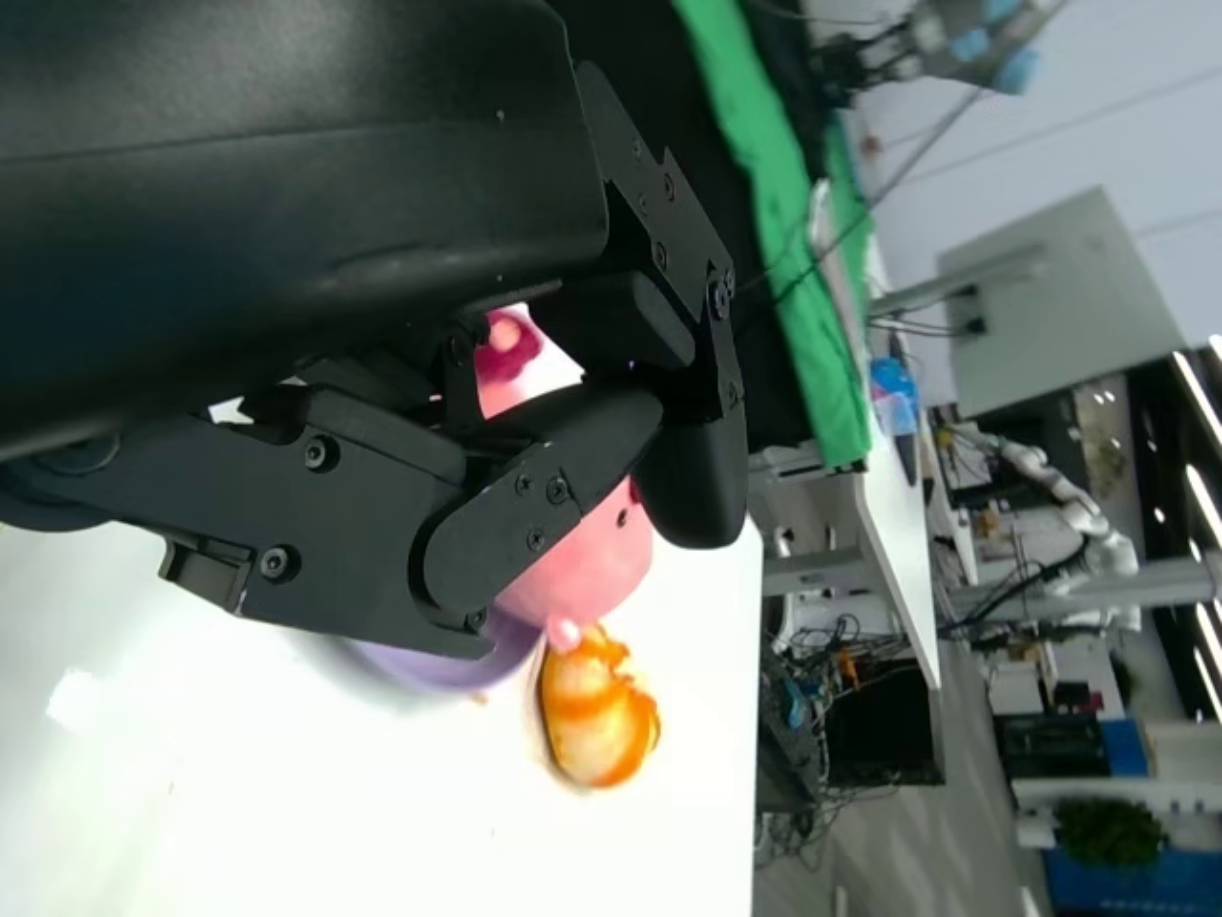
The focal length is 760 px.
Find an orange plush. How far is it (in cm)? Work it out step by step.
Position in the image: (596, 713)
Edges: (544, 734), (640, 686)
Size in the image = sqrt((640 - 544)^2 + (734 - 686)^2) = 107 px
Physical size ≈ 6.9 cm
Depth = focal length * physical size / size in the image = 760 * 6.9 / 107 = 49.0 cm
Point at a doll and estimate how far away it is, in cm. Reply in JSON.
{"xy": [583, 554], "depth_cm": 36.6}
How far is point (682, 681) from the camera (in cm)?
64.1
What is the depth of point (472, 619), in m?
0.105
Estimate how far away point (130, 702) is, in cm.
26.1
